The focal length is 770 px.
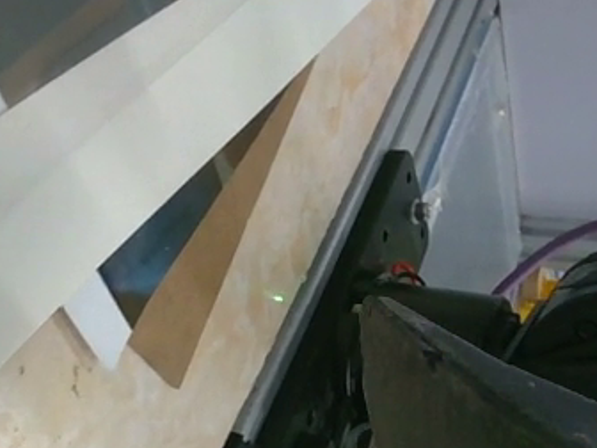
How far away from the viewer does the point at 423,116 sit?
443mm

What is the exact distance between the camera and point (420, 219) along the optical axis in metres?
0.419

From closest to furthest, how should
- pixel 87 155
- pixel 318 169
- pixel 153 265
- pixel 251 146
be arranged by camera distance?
pixel 87 155, pixel 153 265, pixel 251 146, pixel 318 169

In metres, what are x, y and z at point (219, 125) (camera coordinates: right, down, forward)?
(-0.026, -0.032, 0.248)

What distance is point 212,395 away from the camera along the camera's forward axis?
0.265 metres

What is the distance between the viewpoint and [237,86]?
0.255 meters

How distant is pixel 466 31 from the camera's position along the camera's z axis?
1.662 ft

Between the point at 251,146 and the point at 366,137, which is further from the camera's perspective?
the point at 366,137

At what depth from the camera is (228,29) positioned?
247mm

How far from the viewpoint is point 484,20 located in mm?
539

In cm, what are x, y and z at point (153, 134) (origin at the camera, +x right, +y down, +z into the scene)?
(-4.1, -2.6, 21.6)

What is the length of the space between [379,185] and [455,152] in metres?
0.131

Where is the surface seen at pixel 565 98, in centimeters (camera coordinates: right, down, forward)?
(19.1, -9.3, 61.6)

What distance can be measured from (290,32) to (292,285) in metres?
0.099

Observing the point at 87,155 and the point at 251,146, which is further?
the point at 251,146

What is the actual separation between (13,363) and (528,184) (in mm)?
576

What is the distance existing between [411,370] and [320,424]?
0.209 metres

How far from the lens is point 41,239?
0.582ft

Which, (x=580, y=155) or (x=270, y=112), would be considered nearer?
(x=270, y=112)

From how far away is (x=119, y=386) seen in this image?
21.6 cm

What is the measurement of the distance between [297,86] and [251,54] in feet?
0.134

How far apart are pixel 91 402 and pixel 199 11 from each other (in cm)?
12.0

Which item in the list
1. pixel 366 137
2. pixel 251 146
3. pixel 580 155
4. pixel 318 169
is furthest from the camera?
pixel 580 155
